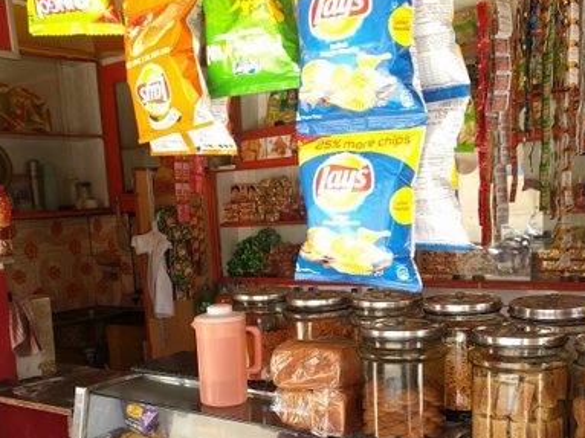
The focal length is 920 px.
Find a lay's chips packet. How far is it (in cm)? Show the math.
Position in the image: (361, 208)
Edge pixels: (358, 283), (362, 133)
Size in the image = √((362 − 358)² + (283 − 133)²) = 150 px
True size ≈ 21.8 cm
Depth = focal length × true size / size in the image = 920 × 21.8 / 150 = 133.7 cm
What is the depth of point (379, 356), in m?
1.357
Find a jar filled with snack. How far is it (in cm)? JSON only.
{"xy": [520, 392], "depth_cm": 123.6}
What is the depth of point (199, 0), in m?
1.439
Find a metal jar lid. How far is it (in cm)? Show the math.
Position in the image: (520, 336)
Edge pixels: (474, 334), (567, 338)
Size in the image = √((567 − 474)² + (338 − 334)²) = 93 px
True size ≈ 12.6 cm
Depth = focal length × true size / size in the image = 920 × 12.6 / 93 = 124.6 cm
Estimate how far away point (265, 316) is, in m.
1.702
